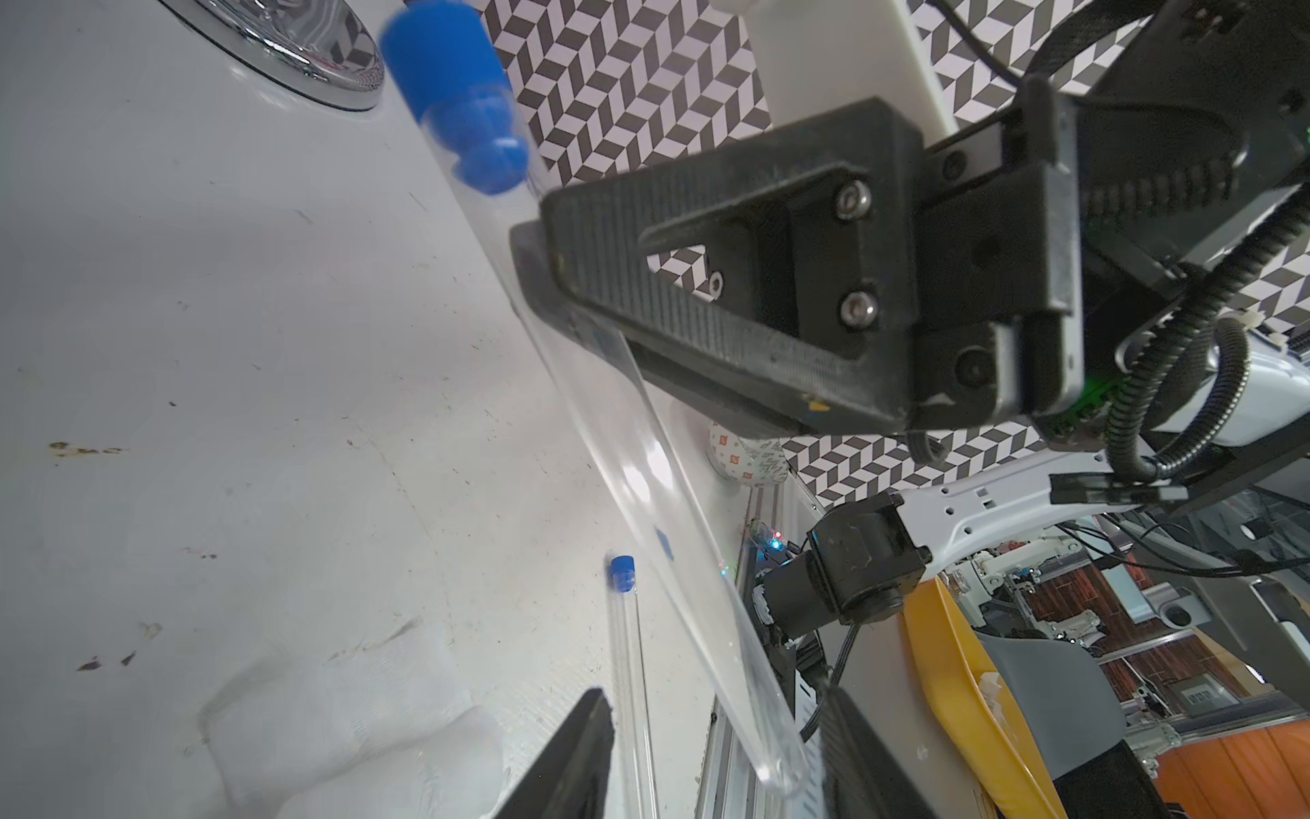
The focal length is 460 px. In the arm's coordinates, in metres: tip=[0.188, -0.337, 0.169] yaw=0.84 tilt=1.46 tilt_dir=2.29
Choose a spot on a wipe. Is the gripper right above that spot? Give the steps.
Wipe: pixel (356, 731)
Going straight down, the gripper lands: below the image
Error right in the image: about -0.022 m
Error up in the image: about 0.030 m
Image right, in the arm's axes = (cos(yaw), sin(yaw)) = (cos(0.84), sin(0.84)) = (0.667, 0.745)
Image up, in the arm's axes = (-sin(yaw), cos(yaw)) = (-0.745, 0.667)
Move = error right * image right + error up * image up = -0.022 * (0.667, 0.745) + 0.030 * (-0.745, 0.667) = (-0.037, 0.004) m
Target = tip + move = (0.188, -0.337) + (-0.037, 0.004) = (0.151, -0.333) m
Length of the move = sqrt((-0.037)^2 + 0.004^2) = 0.037 m
Lined up (within 0.02 m)? 0.037 >= 0.02, so no
